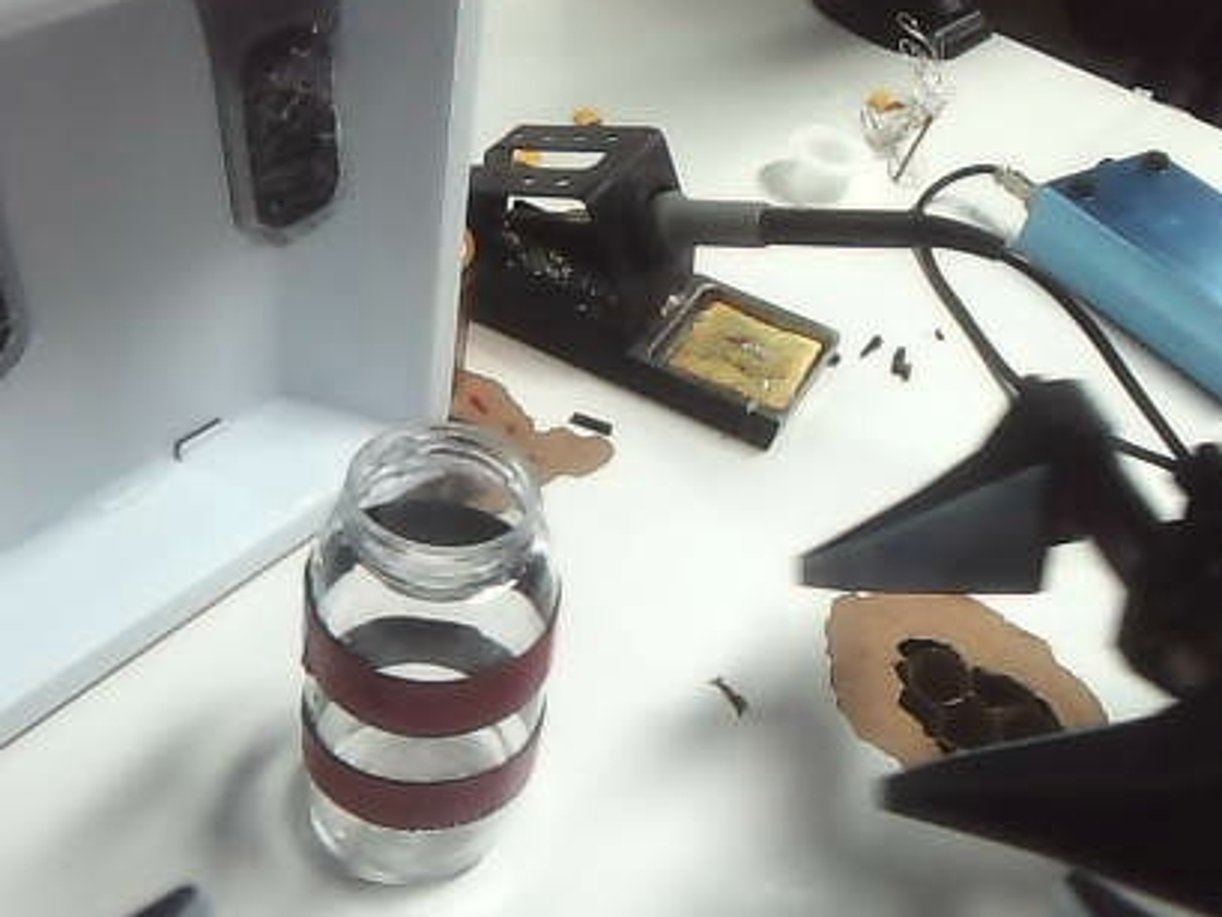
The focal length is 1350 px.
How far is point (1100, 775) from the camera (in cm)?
28.5
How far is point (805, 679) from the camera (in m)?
0.462
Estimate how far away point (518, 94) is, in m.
0.710
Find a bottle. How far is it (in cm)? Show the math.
Location: (428, 569)
Opposite edges: (307, 651), (549, 657)
Apparent size = √((549 − 307)² + (657 − 651)²) = 242 px
Real size ≈ 5.7 cm
Distance = focal length × real size ÷ apparent size = 1350 × 5.7 ÷ 242 = 31.8 cm
